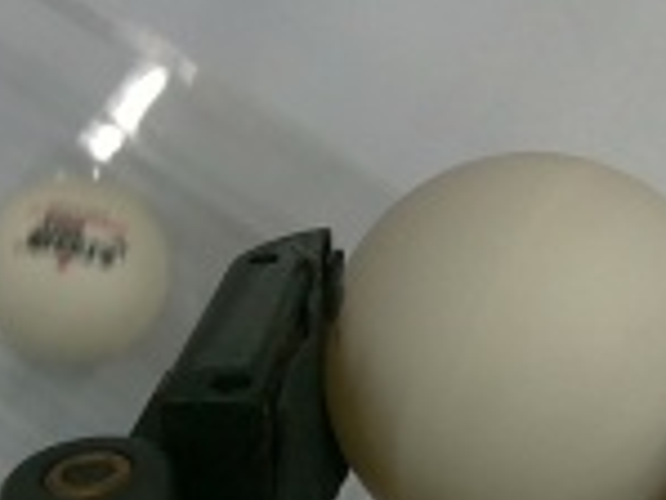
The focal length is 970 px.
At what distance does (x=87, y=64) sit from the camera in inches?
9.87

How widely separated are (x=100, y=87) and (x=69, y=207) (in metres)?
0.060

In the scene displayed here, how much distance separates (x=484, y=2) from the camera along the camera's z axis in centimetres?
25.3

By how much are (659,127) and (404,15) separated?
7.2 cm

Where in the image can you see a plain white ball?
[529,359]

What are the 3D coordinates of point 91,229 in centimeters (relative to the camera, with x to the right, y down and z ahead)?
(-4.7, -0.4, 19.8)

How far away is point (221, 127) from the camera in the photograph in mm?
247

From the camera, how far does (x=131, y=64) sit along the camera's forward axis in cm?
25.1

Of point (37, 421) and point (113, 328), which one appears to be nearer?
point (113, 328)

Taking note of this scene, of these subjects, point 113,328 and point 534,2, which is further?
point 534,2

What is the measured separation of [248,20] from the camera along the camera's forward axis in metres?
0.252

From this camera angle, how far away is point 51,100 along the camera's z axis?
0.818ft

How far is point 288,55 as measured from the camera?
0.250 meters

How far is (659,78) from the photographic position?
0.815ft

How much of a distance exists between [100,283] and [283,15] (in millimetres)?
93

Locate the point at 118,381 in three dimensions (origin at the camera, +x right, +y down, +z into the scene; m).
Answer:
(-0.050, 0.031, 0.236)

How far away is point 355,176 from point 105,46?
0.232 feet
